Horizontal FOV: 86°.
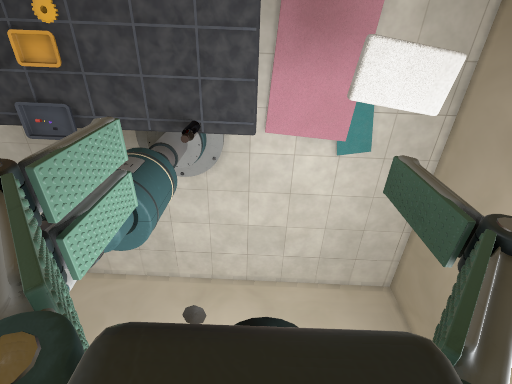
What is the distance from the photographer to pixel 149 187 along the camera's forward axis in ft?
3.317

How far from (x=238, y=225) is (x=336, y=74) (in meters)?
1.245

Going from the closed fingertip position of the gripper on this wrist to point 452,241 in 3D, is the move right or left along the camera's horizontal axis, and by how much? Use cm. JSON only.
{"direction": "right", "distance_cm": 8.3}

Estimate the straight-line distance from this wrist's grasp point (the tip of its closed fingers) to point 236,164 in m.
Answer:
1.726

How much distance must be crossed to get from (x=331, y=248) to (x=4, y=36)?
2.181 metres

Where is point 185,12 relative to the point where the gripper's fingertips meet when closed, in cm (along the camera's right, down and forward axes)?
(-22.1, -54.3, 67.8)

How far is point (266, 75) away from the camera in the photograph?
1.603 m

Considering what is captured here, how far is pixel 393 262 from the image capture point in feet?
7.490

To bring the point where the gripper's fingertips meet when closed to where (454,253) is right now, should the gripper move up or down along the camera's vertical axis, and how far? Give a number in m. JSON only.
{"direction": "down", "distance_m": 0.041}

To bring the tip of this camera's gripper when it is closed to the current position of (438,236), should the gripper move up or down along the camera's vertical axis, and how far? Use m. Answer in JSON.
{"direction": "down", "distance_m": 0.035}

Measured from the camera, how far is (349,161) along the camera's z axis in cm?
185.2

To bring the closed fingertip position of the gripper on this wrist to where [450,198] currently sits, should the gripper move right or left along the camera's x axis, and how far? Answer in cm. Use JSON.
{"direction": "right", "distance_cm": 8.7}

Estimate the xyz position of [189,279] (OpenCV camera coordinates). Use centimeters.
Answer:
(-58.5, 76.9, 241.8)

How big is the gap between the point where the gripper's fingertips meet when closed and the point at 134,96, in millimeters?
974

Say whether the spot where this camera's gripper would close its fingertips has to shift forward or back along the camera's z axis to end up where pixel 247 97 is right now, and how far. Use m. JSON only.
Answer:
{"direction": "forward", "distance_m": 0.798}

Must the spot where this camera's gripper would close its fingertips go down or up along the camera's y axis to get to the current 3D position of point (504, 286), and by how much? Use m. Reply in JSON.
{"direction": "down", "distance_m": 0.045}

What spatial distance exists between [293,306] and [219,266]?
2.272 ft

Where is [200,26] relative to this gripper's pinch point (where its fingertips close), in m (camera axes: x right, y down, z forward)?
(-0.177, -0.507, 0.691)

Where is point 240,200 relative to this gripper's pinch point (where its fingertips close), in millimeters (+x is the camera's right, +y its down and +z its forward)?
(-116, 77, 1853)

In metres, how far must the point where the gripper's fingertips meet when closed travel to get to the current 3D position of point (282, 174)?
1.752
